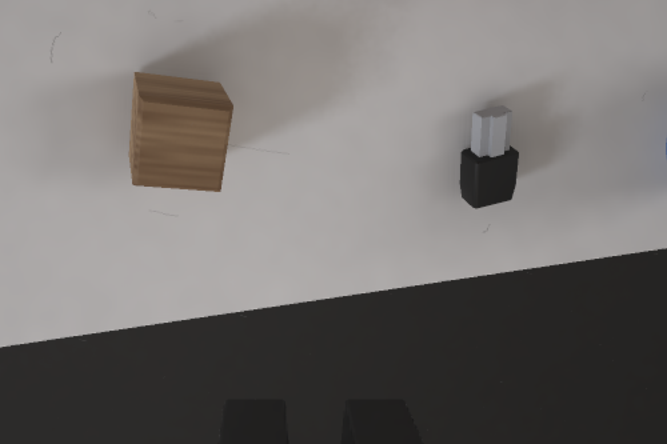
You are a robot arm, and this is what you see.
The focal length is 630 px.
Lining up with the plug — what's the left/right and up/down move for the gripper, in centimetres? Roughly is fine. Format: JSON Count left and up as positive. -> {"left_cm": -8, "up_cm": 1}
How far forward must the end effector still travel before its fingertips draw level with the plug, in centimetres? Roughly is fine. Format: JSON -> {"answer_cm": 14}
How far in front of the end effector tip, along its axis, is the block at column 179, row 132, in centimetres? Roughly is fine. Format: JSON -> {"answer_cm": 10}
